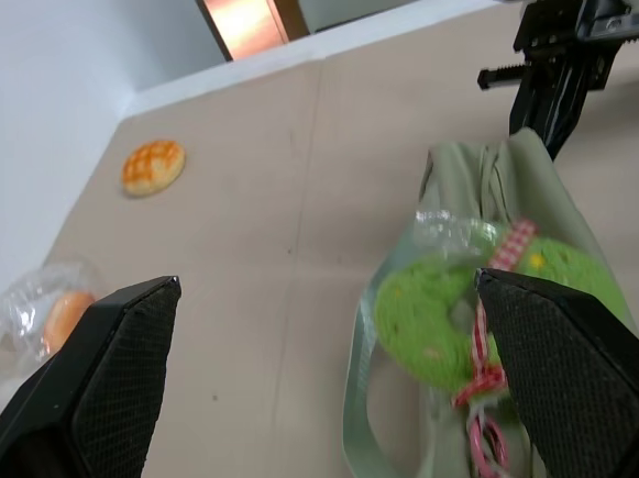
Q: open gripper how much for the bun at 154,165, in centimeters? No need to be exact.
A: approximately 9 cm
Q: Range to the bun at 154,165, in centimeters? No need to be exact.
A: approximately 58 cm
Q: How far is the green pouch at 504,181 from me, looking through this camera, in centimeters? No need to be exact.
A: approximately 23 cm
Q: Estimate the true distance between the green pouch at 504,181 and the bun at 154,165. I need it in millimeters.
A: approximately 462 mm
